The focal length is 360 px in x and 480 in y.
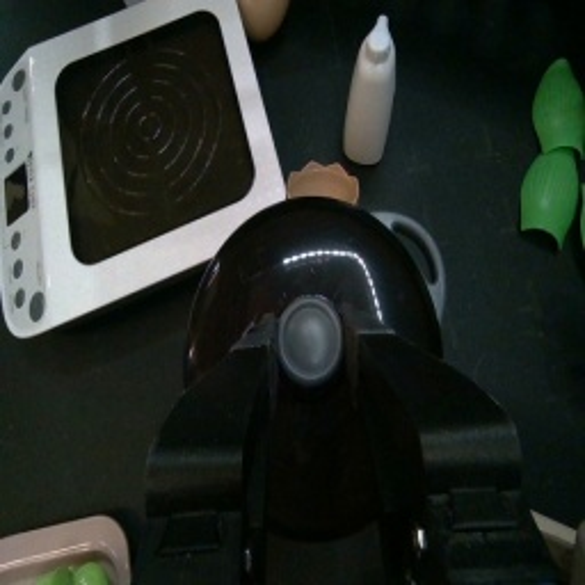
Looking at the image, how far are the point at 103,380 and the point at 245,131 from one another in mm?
149

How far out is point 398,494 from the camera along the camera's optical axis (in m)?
0.104

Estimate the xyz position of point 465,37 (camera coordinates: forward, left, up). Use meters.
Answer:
(0.266, -0.128, 0.142)

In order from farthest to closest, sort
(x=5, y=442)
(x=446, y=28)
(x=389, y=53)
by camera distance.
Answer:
(x=446, y=28) > (x=5, y=442) > (x=389, y=53)

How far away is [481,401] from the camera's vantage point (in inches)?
3.20

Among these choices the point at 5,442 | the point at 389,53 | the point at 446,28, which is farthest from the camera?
the point at 446,28

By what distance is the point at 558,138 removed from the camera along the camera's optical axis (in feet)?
0.764

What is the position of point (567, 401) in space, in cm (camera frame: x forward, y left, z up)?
(20.8, -16.0, -4.8)

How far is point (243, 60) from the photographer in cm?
23.7

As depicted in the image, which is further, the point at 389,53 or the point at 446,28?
the point at 446,28

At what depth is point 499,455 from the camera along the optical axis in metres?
0.072

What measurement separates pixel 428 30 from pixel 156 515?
0.298 meters

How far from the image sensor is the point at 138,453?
0.217 meters

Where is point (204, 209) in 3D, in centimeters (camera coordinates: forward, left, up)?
(21.7, 5.4, 3.7)

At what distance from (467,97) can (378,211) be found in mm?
95

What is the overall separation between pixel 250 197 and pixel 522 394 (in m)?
0.183

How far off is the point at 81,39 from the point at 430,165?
254 millimetres

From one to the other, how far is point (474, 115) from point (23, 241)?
307 mm

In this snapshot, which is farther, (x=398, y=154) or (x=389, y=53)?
(x=398, y=154)

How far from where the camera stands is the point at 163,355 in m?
0.229

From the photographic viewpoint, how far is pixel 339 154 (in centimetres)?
25.1

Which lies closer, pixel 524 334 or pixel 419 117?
pixel 524 334

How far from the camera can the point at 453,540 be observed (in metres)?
0.067
